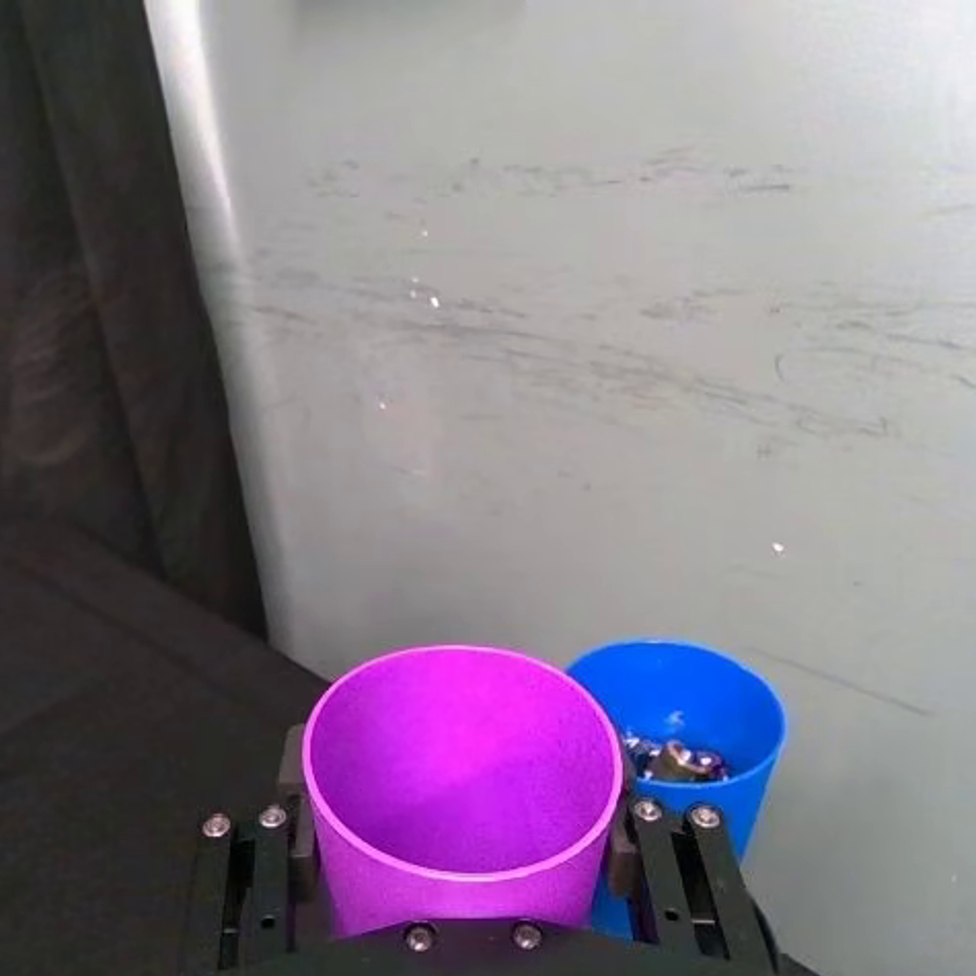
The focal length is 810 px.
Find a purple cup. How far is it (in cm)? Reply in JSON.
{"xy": [465, 765], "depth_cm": 16.7}
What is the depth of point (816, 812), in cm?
61.3
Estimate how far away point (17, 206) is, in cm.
72.3
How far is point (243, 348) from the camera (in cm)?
97.1
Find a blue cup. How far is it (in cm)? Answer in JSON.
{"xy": [662, 689], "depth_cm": 25.9}
